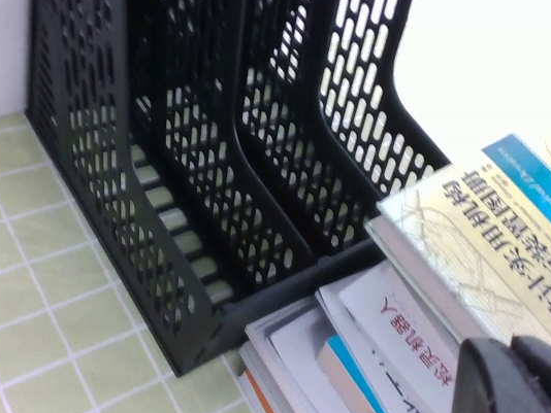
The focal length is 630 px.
| depth at pixel (337,218) | 551 mm |
| estimated depth of pixel (335,330) | 425 mm |
| larger camera distance pixel (269,411) or pixel (344,118) | pixel (344,118) |
| viewer distance to pixel (255,269) | 507 mm |
| pixel (323,53) distance from viewpoint | 542 mm |
